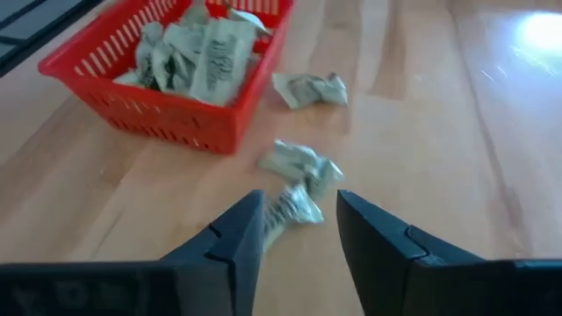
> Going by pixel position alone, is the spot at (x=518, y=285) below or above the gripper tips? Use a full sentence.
The spot at (x=518, y=285) appears below the gripper tips in the photo.
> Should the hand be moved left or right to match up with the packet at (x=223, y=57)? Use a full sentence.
The packet at (x=223, y=57) is positioned to the gripper's left.
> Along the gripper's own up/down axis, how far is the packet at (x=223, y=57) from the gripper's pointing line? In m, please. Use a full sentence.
In the gripper's frame, the packet at (x=223, y=57) sits relative to its pointing line, up or down, at 0.052 m up.
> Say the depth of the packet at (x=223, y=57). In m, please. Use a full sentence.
The z-distance from the camera to the packet at (x=223, y=57) is 0.165 m.
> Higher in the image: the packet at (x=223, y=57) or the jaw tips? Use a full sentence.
In the image, the packet at (x=223, y=57) appears higher than the jaw tips.
